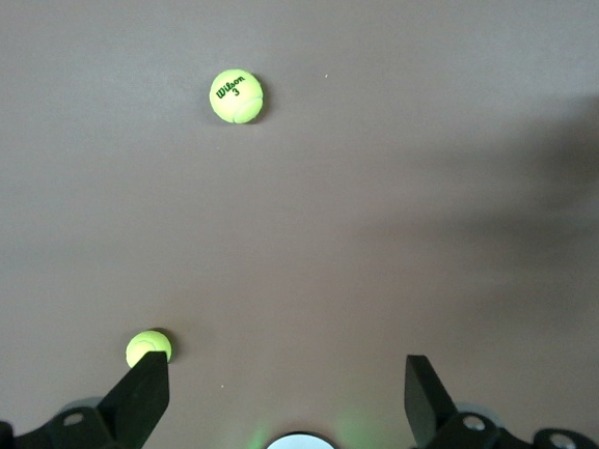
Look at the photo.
The span of the tennis ball at (237,93) from edge to edge is 0.065 meters.
